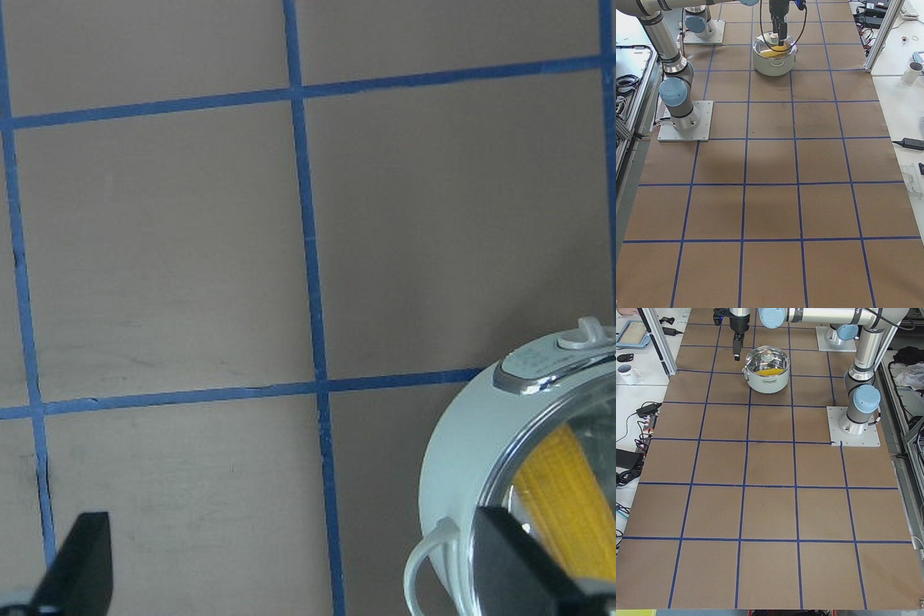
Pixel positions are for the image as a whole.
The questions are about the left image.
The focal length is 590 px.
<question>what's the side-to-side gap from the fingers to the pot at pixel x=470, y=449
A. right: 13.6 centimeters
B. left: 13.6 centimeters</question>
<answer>A.</answer>
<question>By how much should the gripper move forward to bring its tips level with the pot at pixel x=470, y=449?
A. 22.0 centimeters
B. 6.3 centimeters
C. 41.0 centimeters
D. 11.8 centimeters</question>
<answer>A.</answer>
